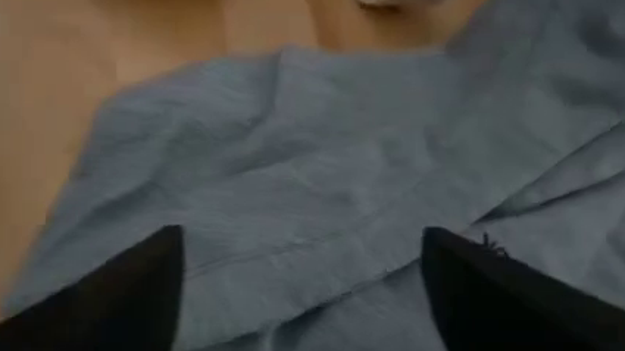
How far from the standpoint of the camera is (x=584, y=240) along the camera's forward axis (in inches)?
9.19

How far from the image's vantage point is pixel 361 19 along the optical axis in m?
0.252

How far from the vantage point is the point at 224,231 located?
0.553ft

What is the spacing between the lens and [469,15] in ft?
0.946

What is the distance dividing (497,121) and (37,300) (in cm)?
21.0

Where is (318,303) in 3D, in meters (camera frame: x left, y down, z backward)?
(-0.002, 0.045, -0.170)

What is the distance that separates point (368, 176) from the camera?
204mm

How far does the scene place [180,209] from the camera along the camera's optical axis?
0.545 feet

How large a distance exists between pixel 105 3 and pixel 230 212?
4.18 inches

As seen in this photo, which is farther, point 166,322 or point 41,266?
point 41,266

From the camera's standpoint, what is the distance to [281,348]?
0.159 meters

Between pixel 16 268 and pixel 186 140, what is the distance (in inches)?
2.87

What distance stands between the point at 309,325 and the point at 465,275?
0.089m

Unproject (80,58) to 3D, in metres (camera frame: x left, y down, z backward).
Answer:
(0.091, -0.046, -0.177)

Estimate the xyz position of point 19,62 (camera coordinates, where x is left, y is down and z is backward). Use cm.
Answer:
(10.9, -4.2, -16.6)

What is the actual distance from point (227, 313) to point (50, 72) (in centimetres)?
11.1

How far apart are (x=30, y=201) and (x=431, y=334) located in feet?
0.488

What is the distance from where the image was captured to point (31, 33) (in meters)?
0.173

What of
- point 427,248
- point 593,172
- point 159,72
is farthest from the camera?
point 593,172

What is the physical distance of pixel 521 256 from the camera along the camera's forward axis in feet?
0.714

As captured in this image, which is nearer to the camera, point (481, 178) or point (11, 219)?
point (11, 219)

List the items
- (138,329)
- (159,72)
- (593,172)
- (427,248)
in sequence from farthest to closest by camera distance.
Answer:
1. (593,172)
2. (159,72)
3. (427,248)
4. (138,329)

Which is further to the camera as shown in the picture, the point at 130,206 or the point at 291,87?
the point at 291,87
